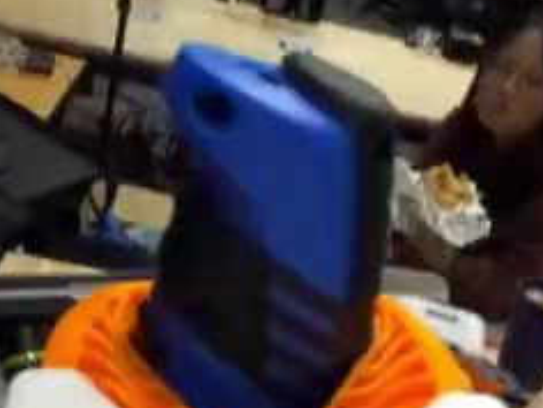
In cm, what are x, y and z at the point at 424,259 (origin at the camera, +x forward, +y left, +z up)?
(131.8, -23.8, -8.7)

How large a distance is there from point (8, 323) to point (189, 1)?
8.033 feet

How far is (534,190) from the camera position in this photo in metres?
1.358

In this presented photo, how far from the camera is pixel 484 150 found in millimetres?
1416

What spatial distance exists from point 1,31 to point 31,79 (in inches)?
11.45

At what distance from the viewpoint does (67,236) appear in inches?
41.64

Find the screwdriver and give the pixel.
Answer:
[263,268]

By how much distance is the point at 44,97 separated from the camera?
157.1cm

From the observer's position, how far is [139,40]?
1.969 metres

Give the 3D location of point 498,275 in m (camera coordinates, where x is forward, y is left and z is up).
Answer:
(1.306, -0.349, -0.111)

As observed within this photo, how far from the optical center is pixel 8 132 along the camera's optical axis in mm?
1167

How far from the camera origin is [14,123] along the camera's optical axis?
47.26 inches

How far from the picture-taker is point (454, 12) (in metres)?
4.341

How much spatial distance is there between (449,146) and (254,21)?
1188 mm
